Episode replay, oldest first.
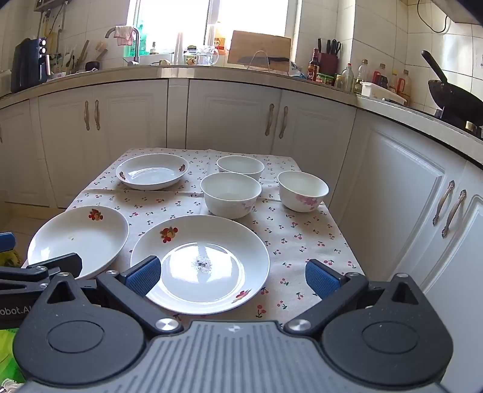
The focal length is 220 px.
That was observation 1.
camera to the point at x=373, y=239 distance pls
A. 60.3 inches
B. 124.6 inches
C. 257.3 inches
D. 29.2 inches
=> D
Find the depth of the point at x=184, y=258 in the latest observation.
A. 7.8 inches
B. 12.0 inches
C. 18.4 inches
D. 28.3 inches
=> B
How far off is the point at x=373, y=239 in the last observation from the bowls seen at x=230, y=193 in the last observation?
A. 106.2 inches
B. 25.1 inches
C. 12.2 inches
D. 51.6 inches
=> B
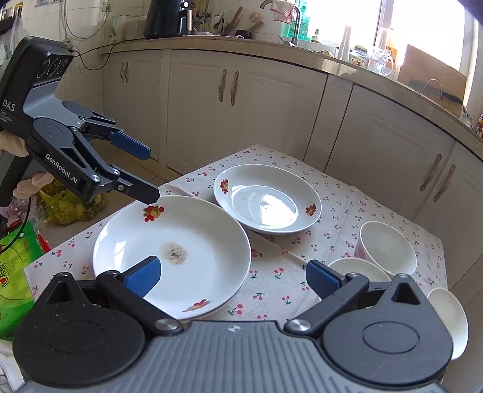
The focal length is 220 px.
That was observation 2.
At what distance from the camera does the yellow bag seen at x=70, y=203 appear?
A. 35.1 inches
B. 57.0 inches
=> A
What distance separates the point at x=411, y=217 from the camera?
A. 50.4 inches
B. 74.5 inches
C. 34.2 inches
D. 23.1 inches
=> D
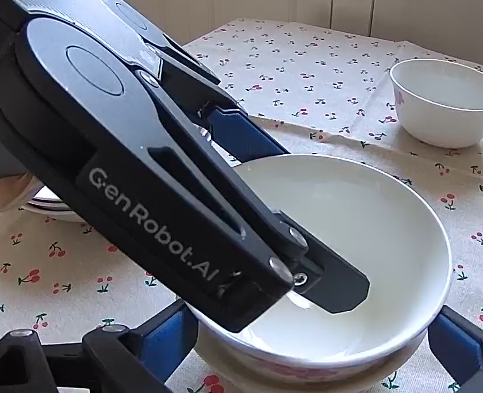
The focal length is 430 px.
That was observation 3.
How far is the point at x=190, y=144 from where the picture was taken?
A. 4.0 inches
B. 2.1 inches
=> A
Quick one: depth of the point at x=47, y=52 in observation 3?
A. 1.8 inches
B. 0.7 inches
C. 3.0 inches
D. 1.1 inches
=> C
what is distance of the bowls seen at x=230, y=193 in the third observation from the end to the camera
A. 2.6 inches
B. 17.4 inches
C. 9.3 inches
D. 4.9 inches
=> B
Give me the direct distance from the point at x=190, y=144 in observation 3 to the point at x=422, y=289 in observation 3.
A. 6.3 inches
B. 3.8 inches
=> B
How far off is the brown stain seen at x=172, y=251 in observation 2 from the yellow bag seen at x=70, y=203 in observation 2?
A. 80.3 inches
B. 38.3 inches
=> B
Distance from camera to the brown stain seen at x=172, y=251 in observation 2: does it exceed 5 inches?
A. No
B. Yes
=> B
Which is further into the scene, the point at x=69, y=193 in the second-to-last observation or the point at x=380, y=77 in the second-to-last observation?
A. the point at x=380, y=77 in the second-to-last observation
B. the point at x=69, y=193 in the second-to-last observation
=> B
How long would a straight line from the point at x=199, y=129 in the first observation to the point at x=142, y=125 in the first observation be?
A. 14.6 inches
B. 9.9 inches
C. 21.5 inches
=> B
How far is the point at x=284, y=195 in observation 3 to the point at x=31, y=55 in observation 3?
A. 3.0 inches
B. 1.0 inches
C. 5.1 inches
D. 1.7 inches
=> C
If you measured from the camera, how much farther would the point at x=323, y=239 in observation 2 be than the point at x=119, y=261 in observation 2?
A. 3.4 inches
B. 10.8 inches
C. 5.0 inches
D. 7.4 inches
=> A
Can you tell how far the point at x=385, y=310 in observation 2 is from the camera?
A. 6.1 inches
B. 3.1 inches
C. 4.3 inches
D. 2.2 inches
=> D
